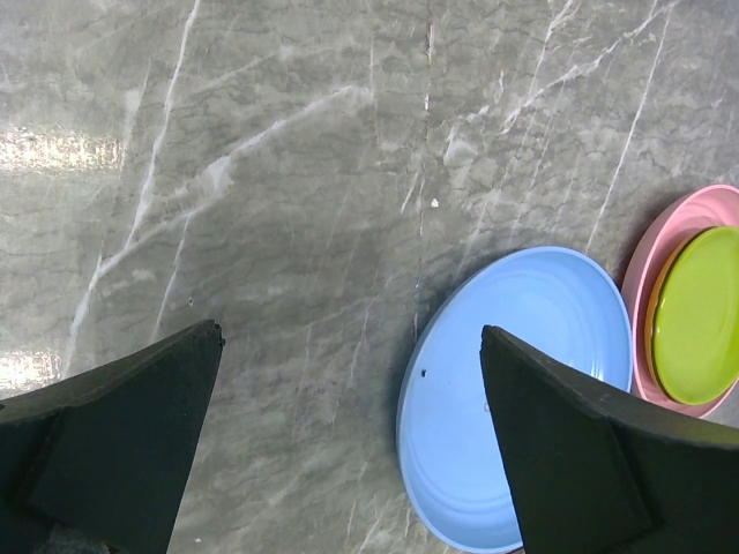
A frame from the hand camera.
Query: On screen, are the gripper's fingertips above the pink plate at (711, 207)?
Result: No.
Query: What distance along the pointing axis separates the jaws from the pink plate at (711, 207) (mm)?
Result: Approx. 202 millimetres.
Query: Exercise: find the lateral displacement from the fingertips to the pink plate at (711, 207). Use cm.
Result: Right by 28.5 centimetres.
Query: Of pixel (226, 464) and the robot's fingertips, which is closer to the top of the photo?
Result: The robot's fingertips.
